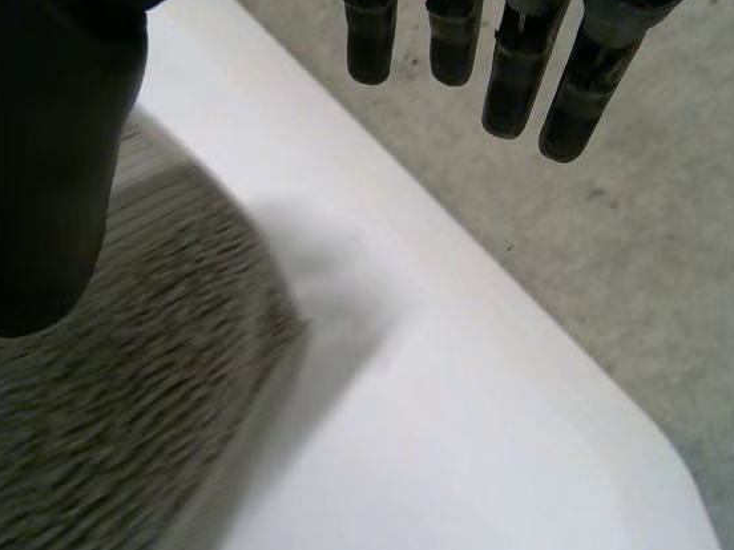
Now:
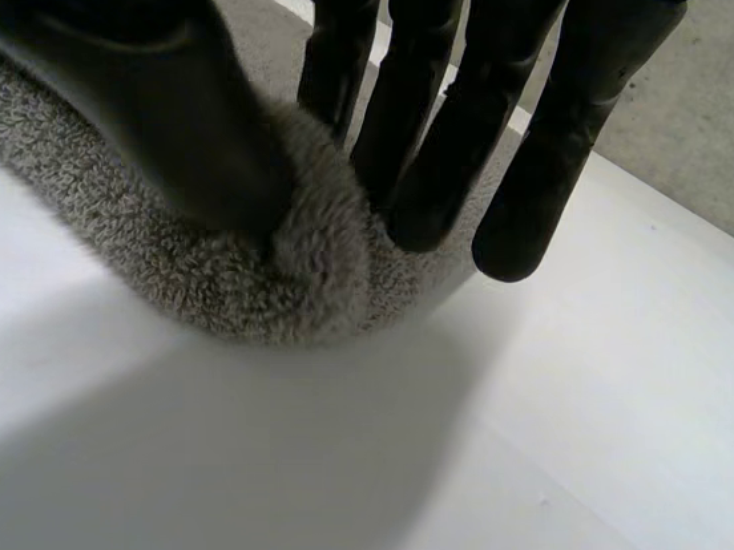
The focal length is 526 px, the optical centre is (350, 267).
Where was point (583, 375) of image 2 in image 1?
out of view
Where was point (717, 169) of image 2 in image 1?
[485, 177]
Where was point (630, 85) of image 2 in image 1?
[413, 61]
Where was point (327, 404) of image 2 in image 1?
out of view
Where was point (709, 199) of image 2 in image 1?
[473, 209]
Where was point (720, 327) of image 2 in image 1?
[333, 405]
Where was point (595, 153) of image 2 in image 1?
[366, 133]
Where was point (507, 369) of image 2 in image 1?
out of view
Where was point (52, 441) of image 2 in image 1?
out of view
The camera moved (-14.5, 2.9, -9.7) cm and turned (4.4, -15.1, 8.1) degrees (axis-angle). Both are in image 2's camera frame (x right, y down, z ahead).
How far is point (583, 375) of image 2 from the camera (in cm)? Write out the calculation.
Same point in image 1: out of view, so can't triangulate
Depth ≈ 17.8 cm
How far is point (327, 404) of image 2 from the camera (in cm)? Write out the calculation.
Same point in image 1: out of view, so can't triangulate
Depth ≈ 12.5 cm
